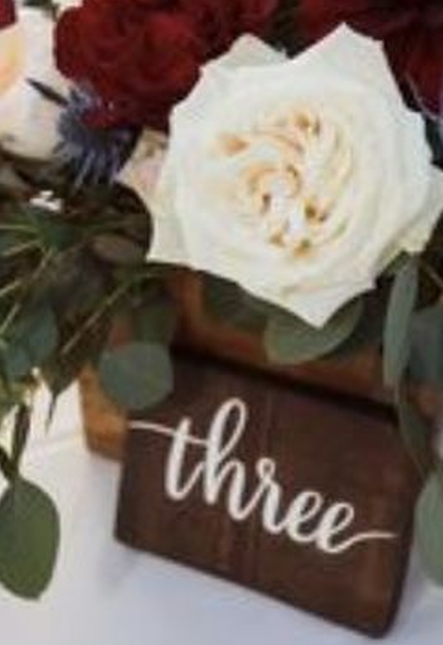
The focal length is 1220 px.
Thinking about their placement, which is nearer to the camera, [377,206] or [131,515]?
[377,206]

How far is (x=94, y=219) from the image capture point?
0.53 m

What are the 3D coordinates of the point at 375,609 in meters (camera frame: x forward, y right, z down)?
(0.57, 0.07, 0.13)

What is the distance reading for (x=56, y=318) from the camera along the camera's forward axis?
0.52 metres

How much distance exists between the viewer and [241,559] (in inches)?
23.5

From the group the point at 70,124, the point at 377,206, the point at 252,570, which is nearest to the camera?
the point at 377,206

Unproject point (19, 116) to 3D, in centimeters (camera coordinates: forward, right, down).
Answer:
(55, -9, -9)

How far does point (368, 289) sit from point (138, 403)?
0.13 metres

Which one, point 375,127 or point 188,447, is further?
point 188,447

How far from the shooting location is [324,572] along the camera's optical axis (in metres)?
0.58

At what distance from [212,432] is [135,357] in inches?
3.3

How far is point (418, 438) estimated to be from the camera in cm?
44

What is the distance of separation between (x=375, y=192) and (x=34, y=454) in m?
0.34

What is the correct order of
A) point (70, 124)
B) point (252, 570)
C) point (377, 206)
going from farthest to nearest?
point (252, 570) → point (70, 124) → point (377, 206)

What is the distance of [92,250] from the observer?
52 cm

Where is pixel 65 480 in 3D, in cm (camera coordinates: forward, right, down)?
(67, -8, 8)

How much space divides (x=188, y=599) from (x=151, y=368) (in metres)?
0.15

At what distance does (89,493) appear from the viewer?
0.66 metres

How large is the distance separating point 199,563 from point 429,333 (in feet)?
0.74

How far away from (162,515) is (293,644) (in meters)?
0.09

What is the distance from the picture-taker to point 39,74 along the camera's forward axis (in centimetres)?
55

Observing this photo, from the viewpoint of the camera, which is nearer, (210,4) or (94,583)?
(210,4)

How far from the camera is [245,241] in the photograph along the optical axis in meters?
0.42
